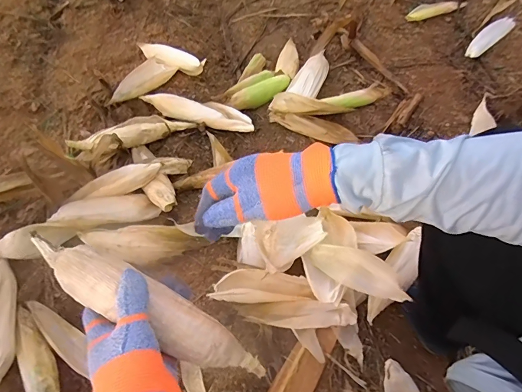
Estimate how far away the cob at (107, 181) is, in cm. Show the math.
Opposite edges: (66, 200), (160, 168)
Physical span ≈ 22.1 cm
Span in pixels = √((160 - 66)² + (200 - 168)²) = 99 px
Focal length ≈ 370 px
Distance = focal length · physical span / span in pixels = 370 · 22.1 / 99 = 82.6 cm
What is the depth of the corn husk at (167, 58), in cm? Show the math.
Opposite edges: (137, 45), (203, 68)
Physical span ≈ 20.4 cm
Span in pixels = √((203 - 137)² + (68 - 45)²) = 70 px
Distance = focal length · physical span / span in pixels = 370 · 20.4 / 70 = 107.8 cm
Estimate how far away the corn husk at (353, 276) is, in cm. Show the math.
Opposite edges: (308, 253), (410, 298)
Physical span ≈ 21.1 cm
Span in pixels = √((410 - 308)² + (298 - 253)²) = 111 px
Distance = focal length · physical span / span in pixels = 370 · 21.1 / 111 = 70.3 cm
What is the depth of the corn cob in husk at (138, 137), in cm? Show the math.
Opposite edges: (81, 160), (194, 123)
Physical span ≈ 30.2 cm
Span in pixels = √((194 - 81)² + (160 - 123)²) = 119 px
Distance = focal length · physical span / span in pixels = 370 · 30.2 / 119 = 93.9 cm
